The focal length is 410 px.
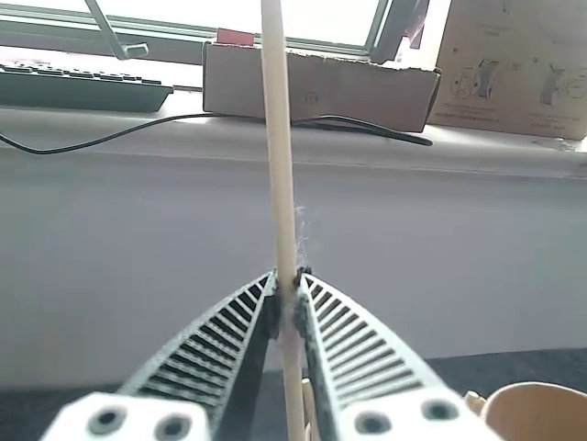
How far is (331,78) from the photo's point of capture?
334 mm

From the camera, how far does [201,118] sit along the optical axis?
0.341 m

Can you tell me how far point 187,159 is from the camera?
1.137ft

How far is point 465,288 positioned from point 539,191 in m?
0.139

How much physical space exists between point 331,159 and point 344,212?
6.1cm

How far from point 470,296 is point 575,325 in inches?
7.43

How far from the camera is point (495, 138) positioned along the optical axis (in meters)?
0.440

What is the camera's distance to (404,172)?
16.14 inches

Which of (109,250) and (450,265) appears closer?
(109,250)

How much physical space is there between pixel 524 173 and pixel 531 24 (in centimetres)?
14.9

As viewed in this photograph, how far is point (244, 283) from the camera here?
16.52 inches

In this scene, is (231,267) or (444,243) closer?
(231,267)

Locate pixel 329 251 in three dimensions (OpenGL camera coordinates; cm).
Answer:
(3.8, -3.2, -43.1)

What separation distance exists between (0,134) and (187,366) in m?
0.298

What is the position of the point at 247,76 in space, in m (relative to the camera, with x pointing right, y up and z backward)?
(-0.036, 0.112, -0.323)

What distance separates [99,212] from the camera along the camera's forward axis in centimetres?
34.8

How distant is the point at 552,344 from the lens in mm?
557

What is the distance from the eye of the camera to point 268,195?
38.3 cm

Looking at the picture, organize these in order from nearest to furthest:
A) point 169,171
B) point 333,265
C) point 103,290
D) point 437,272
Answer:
1. point 169,171
2. point 103,290
3. point 333,265
4. point 437,272

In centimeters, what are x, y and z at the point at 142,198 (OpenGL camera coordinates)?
(-12.8, 1.8, -35.2)

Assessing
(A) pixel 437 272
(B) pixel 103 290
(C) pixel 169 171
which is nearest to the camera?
(C) pixel 169 171

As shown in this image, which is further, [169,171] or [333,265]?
[333,265]

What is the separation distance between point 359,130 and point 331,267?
0.489ft
